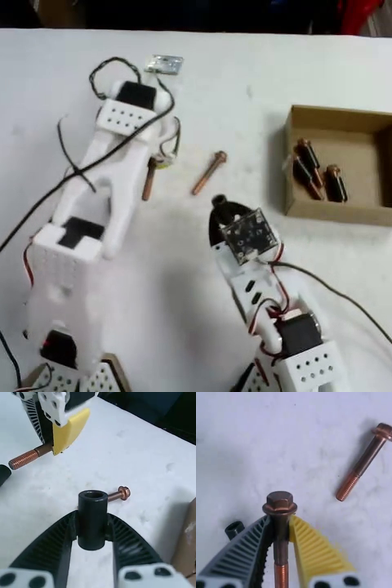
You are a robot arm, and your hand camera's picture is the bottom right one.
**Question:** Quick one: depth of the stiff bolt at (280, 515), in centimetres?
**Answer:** 11.2

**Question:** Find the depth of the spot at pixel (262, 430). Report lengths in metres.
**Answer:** 0.159

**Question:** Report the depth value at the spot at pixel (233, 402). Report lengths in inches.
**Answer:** 6.0

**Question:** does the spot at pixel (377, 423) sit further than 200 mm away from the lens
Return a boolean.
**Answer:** False

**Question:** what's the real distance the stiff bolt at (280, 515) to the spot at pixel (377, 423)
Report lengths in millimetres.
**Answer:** 119

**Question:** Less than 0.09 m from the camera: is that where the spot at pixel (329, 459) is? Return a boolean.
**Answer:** False

